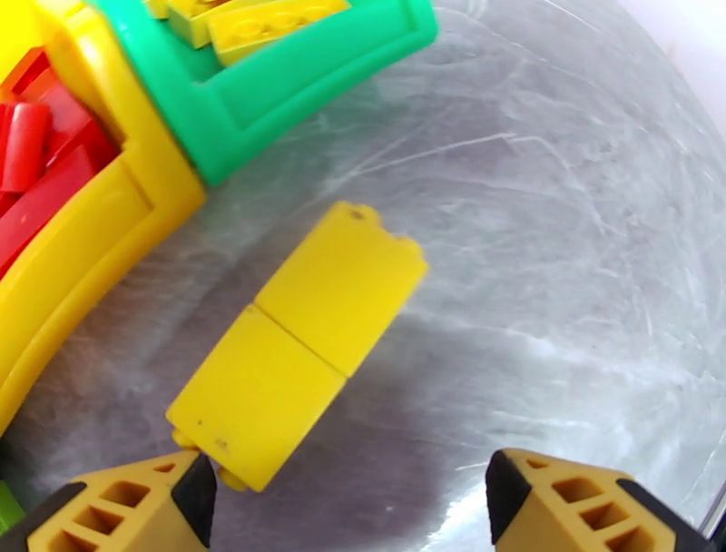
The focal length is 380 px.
Prompt: Can you tell me if the green container at (225,113) is right or left of the yellow brick at (348,279) in this shot?
Response: left

Prompt: Is the end effector's horizontal position to the left of the yellow lego at (240,31)?
Response: nope

Prompt: To reach the green container at (225,113), which vertical direction in the picture must the yellow brick at (348,279) travel?
Response: up

Prompt: In this photo, which way must the yellow lego at (240,31) travel vertically to reach the yellow brick at (348,279): up or down?
Response: down

